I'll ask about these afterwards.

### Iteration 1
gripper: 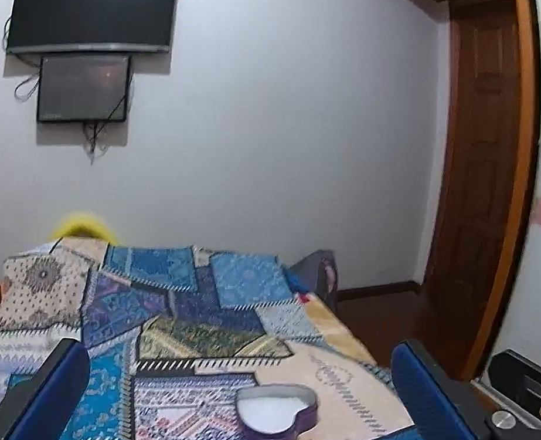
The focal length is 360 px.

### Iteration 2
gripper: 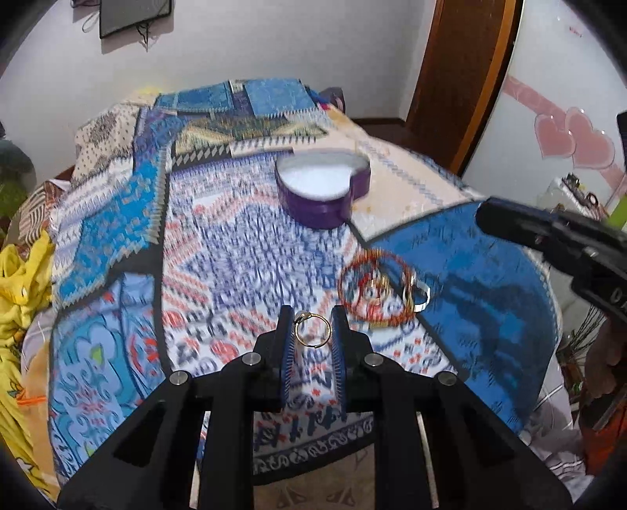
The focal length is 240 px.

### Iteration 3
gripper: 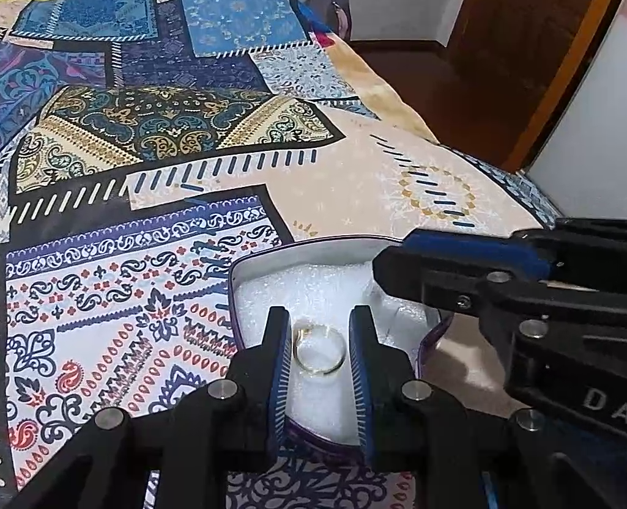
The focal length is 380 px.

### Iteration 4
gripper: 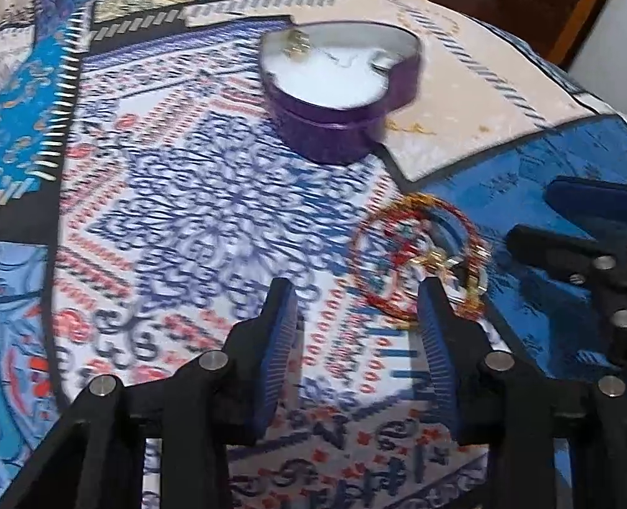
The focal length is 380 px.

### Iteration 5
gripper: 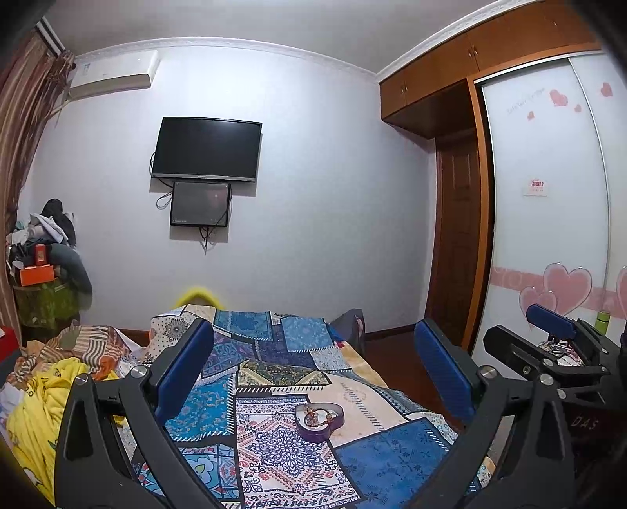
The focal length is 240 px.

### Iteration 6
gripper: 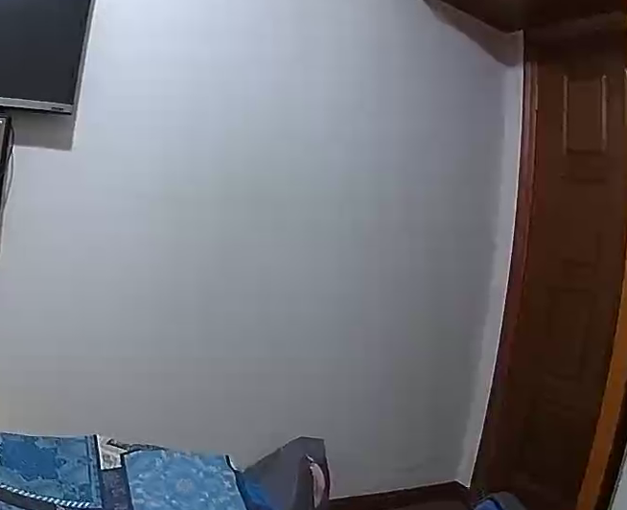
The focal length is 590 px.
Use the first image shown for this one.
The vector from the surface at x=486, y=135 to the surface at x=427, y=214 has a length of two feet.
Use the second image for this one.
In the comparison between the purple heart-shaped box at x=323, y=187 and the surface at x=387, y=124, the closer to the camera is the purple heart-shaped box at x=323, y=187.
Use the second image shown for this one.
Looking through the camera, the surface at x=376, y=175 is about one foot away.
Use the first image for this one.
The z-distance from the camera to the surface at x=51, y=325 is two feet.
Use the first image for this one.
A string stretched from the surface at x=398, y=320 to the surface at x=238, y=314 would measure five feet.
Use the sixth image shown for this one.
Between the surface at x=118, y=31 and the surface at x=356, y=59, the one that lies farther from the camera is the surface at x=356, y=59.
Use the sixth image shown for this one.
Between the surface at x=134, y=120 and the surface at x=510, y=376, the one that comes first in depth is the surface at x=134, y=120.
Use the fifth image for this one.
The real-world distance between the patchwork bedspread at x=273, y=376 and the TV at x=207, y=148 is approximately five feet.
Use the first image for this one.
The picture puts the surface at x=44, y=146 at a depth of four feet.
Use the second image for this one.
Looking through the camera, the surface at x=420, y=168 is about one foot away.
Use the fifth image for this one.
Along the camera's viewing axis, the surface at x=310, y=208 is six feet out.
